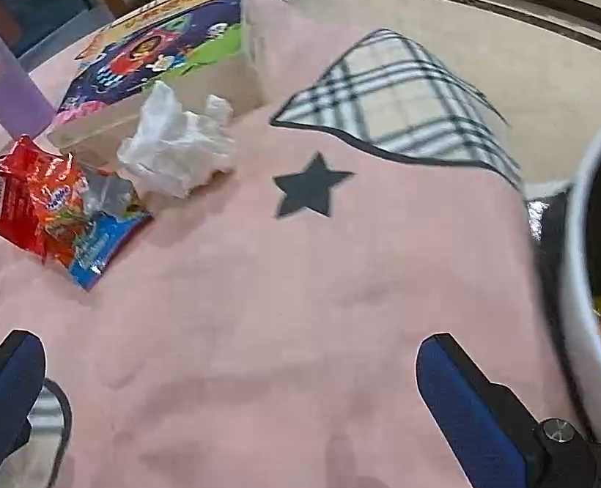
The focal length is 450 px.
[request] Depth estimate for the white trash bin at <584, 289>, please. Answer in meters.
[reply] 0.127 metres
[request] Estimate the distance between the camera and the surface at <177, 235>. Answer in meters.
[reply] 0.255 metres
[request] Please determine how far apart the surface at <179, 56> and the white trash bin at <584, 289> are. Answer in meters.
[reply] 0.303 metres
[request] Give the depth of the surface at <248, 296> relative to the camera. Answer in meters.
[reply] 0.212 metres
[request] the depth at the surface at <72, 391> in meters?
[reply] 0.205 metres
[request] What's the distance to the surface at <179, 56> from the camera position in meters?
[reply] 0.310 metres
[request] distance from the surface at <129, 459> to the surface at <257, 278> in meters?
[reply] 0.105 metres
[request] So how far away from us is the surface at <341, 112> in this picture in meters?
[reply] 0.270 metres
